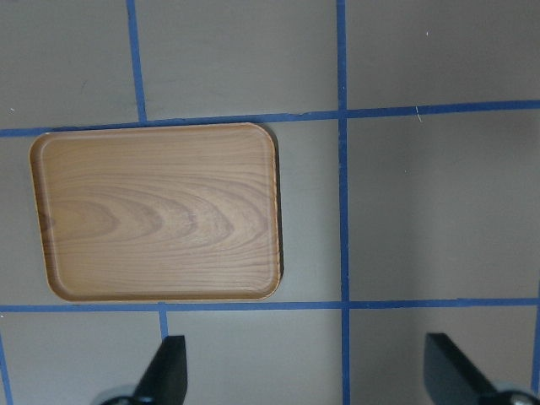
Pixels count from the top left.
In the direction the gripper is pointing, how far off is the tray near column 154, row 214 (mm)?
339

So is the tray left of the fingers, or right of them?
left

